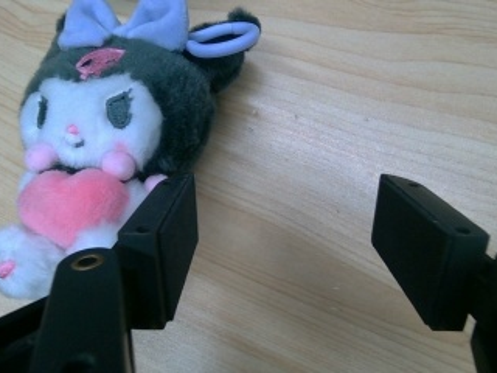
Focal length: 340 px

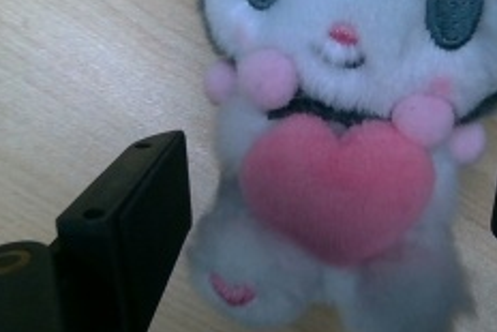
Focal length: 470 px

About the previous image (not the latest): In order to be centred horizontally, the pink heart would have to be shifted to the right.
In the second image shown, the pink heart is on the right.
